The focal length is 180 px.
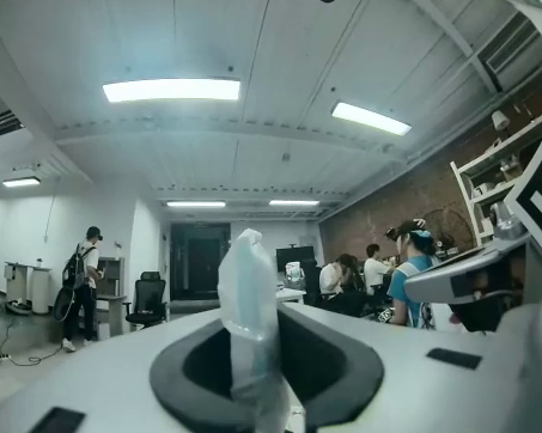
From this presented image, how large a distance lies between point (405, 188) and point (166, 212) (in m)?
5.55

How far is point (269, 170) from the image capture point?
3.35m

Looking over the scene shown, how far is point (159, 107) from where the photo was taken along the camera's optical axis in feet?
5.41

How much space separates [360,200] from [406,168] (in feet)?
4.71

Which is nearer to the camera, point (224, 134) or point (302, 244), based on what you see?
point (224, 134)

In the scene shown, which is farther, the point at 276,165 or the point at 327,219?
the point at 327,219

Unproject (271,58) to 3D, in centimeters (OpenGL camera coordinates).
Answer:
(2.4, 148.3, -135.2)

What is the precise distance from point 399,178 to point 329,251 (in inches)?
114.85

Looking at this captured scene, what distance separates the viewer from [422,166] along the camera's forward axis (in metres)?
2.69

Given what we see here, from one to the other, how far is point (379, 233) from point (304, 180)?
2051 mm

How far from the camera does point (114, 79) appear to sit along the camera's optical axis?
1.15 m

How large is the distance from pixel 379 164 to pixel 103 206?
5381mm

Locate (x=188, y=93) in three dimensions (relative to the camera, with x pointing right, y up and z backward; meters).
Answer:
(-0.671, 1.019, -1.220)

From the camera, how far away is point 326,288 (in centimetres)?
268.5

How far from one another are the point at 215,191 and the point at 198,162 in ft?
3.71

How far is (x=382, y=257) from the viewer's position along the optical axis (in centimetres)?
358.1

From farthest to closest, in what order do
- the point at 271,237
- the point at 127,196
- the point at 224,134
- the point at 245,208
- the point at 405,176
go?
the point at 271,237
the point at 245,208
the point at 405,176
the point at 127,196
the point at 224,134

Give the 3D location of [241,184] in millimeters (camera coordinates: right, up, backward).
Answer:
(-643, 686, -3810)

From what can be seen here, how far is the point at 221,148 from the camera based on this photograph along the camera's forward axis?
258.2cm

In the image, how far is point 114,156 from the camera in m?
2.20

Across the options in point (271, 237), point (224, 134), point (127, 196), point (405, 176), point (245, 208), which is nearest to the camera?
point (224, 134)

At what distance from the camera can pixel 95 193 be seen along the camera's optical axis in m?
2.40

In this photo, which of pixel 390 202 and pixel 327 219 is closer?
pixel 390 202
